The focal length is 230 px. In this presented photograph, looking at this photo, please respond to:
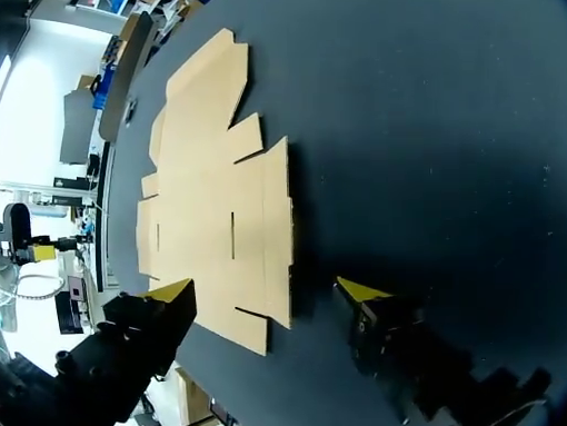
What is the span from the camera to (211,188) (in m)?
0.25

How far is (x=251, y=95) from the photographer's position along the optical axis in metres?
0.22

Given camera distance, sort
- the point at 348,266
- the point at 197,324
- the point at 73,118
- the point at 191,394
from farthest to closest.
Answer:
1. the point at 73,118
2. the point at 191,394
3. the point at 197,324
4. the point at 348,266

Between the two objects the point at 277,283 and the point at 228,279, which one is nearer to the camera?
the point at 277,283

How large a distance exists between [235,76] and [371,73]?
16.5cm

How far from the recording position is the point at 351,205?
0.490 ft

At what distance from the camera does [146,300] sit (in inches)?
2.90

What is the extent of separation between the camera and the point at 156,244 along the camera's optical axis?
34.3 centimetres

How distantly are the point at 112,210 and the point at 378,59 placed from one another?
785 mm

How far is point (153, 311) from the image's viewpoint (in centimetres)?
6.8

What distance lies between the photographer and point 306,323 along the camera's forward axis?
16.5 cm

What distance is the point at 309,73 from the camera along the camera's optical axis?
6.82 inches

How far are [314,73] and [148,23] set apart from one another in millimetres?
2460

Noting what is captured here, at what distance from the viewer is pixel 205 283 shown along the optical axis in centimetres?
24.8

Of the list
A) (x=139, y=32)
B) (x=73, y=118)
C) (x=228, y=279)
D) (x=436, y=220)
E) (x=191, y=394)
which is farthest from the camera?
(x=73, y=118)

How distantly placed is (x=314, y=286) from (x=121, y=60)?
2166 millimetres

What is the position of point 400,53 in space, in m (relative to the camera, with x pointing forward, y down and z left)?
(0.124, -0.111, -0.087)

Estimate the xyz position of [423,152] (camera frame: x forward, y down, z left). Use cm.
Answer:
(12.0, -3.5, -8.5)

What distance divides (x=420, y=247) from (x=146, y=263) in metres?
0.42

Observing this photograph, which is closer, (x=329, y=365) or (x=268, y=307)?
(x=329, y=365)

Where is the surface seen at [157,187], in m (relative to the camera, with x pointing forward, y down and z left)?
(0.350, -0.041, 0.210)

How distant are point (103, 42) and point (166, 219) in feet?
12.20

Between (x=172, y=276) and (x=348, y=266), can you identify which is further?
(x=172, y=276)
